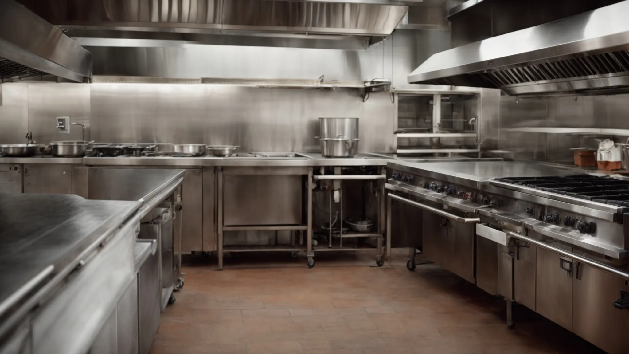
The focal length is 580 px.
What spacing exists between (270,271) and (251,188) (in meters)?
0.76

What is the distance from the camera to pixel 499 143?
603cm

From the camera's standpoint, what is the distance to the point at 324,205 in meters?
5.95

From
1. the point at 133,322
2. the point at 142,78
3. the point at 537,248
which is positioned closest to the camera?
the point at 133,322

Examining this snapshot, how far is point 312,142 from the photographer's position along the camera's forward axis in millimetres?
6094

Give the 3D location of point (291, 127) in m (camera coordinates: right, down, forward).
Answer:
(-0.24, -0.52, 6.04)

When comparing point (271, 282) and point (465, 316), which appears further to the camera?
point (271, 282)

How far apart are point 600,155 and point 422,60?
2.45 meters

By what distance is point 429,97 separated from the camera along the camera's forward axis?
241 inches

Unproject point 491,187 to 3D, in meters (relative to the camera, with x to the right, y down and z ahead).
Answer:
(1.06, 0.06, 3.45)

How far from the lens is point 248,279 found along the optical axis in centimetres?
470

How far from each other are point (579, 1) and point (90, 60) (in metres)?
2.80

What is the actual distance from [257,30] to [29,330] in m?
4.60

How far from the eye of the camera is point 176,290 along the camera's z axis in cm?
430

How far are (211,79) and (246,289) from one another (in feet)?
7.14

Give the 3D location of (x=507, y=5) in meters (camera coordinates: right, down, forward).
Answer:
(1.33, -1.18, 4.00)

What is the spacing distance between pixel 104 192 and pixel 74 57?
0.73 metres

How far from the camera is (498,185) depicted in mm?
3385

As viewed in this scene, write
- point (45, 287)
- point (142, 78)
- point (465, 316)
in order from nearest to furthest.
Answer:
point (45, 287), point (465, 316), point (142, 78)

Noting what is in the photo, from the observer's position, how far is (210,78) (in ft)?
18.2

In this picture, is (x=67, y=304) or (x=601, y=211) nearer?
(x=67, y=304)

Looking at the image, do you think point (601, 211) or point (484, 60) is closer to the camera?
point (601, 211)

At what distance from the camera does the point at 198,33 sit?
228 inches
